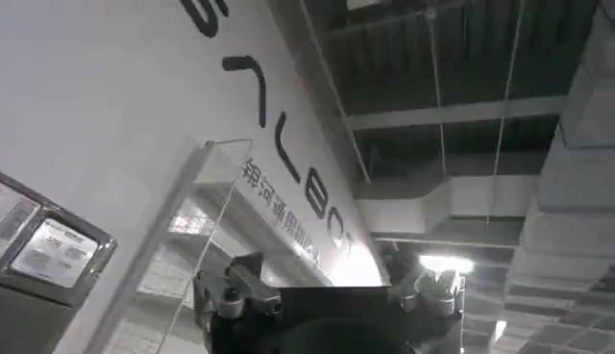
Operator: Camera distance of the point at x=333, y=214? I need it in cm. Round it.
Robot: Around 377 cm.
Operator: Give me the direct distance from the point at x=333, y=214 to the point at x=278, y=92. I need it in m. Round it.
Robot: Around 1.64 m.
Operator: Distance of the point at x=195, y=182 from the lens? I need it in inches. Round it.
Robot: Around 69 in.
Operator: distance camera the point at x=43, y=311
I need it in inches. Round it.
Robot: Around 19 in.
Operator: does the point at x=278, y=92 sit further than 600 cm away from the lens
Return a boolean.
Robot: False
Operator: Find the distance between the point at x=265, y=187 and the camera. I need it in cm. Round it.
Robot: Around 255 cm.
